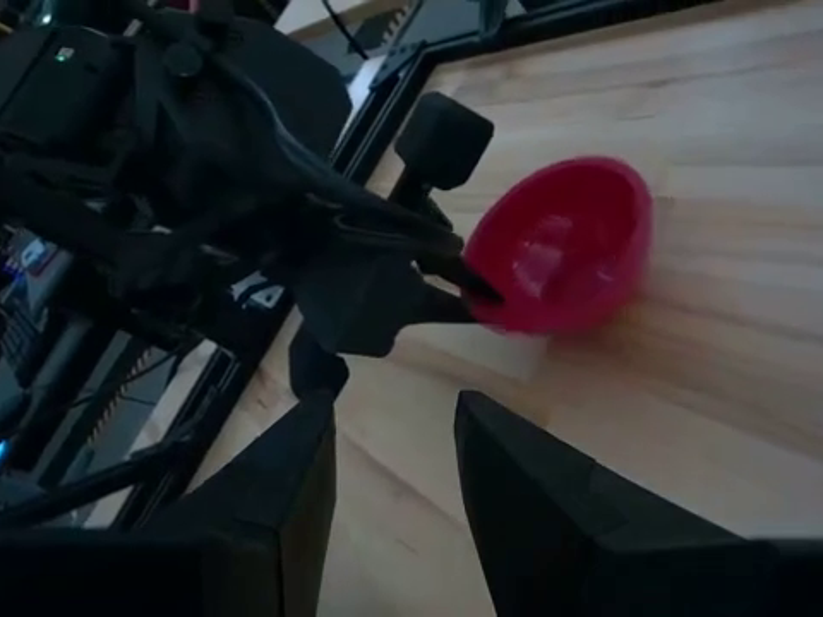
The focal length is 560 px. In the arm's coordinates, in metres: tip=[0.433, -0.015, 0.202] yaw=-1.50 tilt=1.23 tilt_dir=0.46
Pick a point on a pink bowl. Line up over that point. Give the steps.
Pink bowl: at (568, 240)
Going straight down, the gripper lands at: (757, 592)
Gap right in the image: about -0.011 m
Gap up in the image: about 0.192 m
Image right, in the arm's axes = (cos(yaw), sin(yaw)) = (cos(-1.50), sin(-1.50)) = (0.071, -0.997)
Image up, in the arm's axes = (-sin(yaw), cos(yaw)) = (0.997, 0.071)
Move = gap right * image right + gap up * image up = -0.011 * (0.071, -0.997) + 0.192 * (0.997, 0.071) = (0.191, 0.025) m
New position = tip + move = (0.433, -0.015) + (0.191, 0.025) = (0.624, 0.010) m
Length of the move = sqrt(0.191^2 + 0.025^2) = 0.193 m
Lined up before moving (within 0.02 m)? 0.193 >= 0.02, so no
